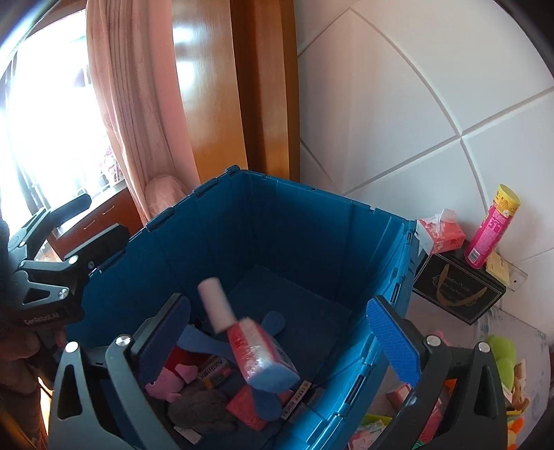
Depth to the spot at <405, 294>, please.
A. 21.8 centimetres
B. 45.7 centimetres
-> A
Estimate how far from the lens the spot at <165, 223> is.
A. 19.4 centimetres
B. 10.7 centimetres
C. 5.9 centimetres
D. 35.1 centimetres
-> D
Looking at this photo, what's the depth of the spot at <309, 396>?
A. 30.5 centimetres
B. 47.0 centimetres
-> A
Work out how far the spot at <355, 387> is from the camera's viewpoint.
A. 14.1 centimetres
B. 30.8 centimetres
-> A
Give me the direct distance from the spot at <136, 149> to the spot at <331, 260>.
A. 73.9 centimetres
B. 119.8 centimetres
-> B
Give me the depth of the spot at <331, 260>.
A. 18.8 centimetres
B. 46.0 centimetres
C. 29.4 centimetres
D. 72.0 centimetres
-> B
